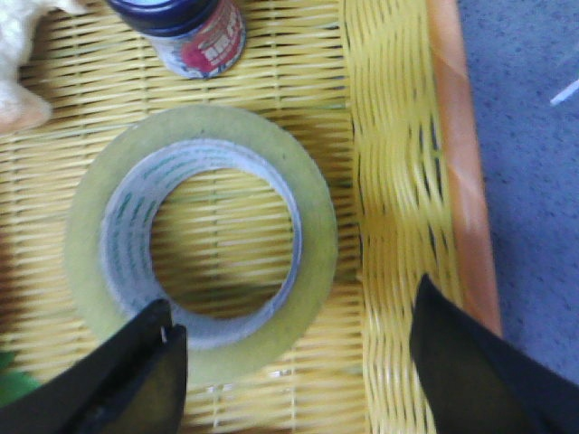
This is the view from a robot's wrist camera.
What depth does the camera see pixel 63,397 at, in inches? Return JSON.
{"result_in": 2.8}
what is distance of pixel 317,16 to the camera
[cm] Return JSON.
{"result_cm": 24.0}
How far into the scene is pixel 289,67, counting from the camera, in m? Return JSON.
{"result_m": 0.240}
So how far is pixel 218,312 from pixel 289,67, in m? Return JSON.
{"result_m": 0.134}
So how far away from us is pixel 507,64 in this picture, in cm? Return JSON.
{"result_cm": 24.5}
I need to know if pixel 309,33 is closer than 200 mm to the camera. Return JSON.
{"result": false}
